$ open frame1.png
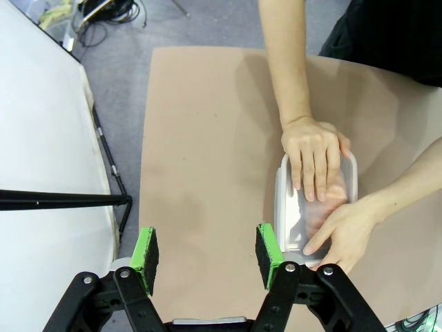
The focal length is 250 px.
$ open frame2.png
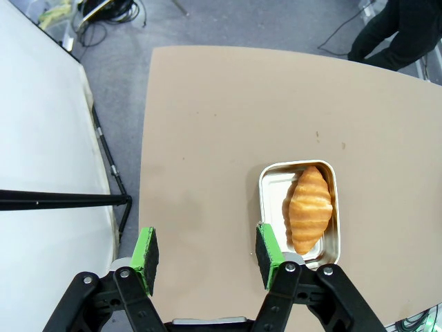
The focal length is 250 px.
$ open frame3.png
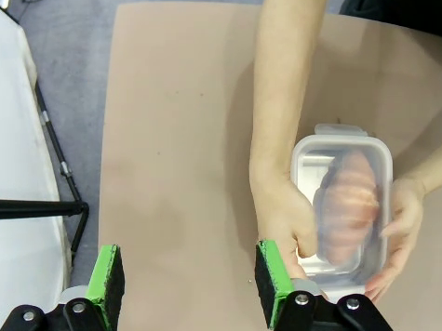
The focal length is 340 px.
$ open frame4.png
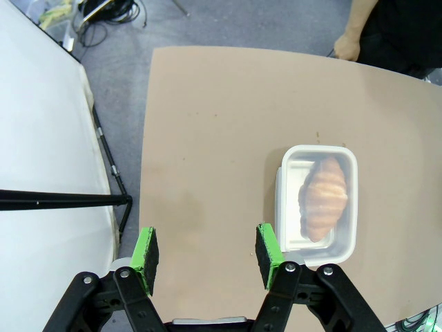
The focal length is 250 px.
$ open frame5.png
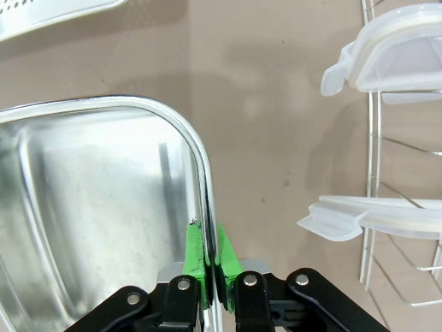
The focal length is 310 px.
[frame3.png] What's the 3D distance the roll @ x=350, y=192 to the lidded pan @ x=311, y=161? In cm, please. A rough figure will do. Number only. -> 8
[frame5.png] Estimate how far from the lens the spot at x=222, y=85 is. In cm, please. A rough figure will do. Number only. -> 26
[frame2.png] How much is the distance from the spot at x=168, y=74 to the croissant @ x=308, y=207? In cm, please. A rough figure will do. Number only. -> 34
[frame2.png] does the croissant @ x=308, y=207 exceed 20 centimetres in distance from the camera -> yes
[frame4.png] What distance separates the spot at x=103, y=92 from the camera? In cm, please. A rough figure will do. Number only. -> 145
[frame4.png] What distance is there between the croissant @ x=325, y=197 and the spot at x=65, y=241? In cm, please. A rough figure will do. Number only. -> 88
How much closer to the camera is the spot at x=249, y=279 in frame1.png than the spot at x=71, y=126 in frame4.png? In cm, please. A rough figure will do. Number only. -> 71
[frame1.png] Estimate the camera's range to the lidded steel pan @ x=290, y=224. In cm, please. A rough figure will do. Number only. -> 38
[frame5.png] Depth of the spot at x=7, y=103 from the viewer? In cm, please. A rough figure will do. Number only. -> 31
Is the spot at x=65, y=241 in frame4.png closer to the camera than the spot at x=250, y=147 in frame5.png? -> no
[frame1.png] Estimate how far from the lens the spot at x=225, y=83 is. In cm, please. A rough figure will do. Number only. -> 44
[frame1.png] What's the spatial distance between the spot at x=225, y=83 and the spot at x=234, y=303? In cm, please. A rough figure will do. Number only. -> 40
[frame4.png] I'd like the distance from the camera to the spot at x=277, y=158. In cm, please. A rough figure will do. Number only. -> 43
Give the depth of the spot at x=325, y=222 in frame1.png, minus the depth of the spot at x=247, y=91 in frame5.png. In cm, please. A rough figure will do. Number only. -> 7
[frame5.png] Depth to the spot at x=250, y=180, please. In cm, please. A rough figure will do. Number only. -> 27
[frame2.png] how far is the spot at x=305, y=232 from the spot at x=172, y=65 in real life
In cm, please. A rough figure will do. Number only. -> 38
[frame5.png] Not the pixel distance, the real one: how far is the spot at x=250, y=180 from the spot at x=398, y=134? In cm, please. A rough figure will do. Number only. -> 14
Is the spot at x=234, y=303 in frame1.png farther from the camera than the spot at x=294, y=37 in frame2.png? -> no
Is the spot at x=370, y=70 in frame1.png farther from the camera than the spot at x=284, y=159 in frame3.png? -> yes
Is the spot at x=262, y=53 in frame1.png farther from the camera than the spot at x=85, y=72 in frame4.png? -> no
